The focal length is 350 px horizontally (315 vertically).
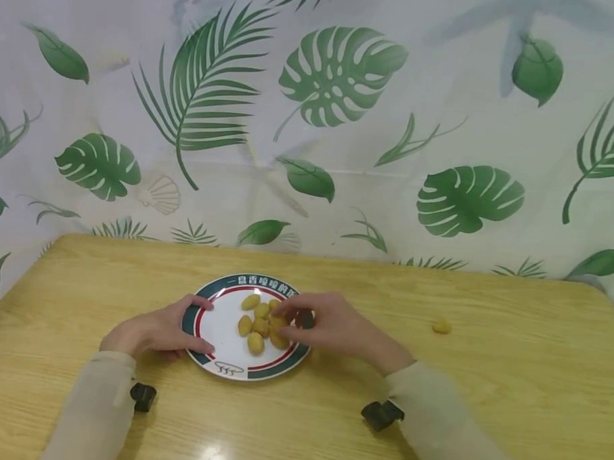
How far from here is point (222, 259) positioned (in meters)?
0.648

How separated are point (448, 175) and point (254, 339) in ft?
1.258

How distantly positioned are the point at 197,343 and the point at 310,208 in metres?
0.294

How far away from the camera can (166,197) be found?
58.6 cm

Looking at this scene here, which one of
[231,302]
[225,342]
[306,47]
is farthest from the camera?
[231,302]

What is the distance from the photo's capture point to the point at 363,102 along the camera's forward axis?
1.559ft

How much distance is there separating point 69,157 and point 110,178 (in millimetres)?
72

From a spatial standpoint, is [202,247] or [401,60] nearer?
[401,60]

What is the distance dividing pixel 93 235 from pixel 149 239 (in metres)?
0.120

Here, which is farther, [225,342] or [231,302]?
[231,302]

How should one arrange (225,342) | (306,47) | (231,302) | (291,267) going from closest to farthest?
(306,47)
(225,342)
(231,302)
(291,267)

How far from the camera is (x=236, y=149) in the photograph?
51.4 centimetres

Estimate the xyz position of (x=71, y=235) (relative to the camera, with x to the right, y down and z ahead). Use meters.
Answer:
(-0.475, 0.014, 0.643)

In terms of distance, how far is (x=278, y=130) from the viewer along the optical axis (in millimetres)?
498

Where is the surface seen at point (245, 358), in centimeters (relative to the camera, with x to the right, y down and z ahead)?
(-8.5, 19.7, 48.0)

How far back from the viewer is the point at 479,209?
585 mm

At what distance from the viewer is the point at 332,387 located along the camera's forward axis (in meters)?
0.471

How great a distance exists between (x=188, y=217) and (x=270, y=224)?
15.3 cm

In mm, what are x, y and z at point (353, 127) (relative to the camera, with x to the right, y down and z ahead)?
(62, -157, 499)

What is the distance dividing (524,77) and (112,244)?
2.304 feet

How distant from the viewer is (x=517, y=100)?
47.8 cm

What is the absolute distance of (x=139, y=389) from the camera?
37.2 cm
